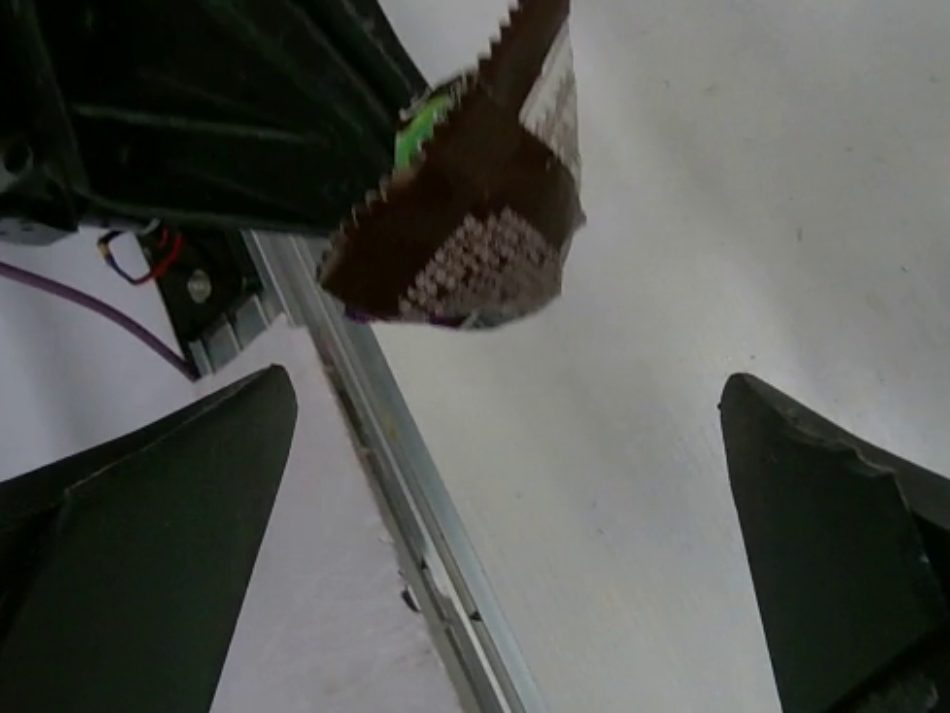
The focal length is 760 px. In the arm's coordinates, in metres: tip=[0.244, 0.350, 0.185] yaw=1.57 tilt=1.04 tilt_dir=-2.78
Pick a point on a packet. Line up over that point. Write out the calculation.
Packet: pixel (457, 243)
Spot straight below the gripper: (745, 369)
Error right in the picture ≈ 0.009 m (measured parallel to the ground, though from here the point appears left of the landing spot)
Error up in the picture ≈ 0.025 m
Picture right, in the arm's axes = (cos(yaw), sin(yaw)) = (cos(1.57), sin(1.57)) = (0.001, 1.000)
Picture up, in the arm's axes = (-sin(yaw), cos(yaw)) = (-1.000, 0.001)
Move = error right × picture right + error up × picture up = 0.009 × (0.001, 1.000) + 0.025 × (-1.000, 0.001) = (-0.025, 0.009) m
Target = tip + move = (0.244, 0.350) + (-0.025, 0.009) = (0.219, 0.359) m
Distance to move = √((-0.025)² + 0.009²) = 0.027 m
Lined up before moving (within 0.02 m)? 0.027 ≥ 0.02, so no
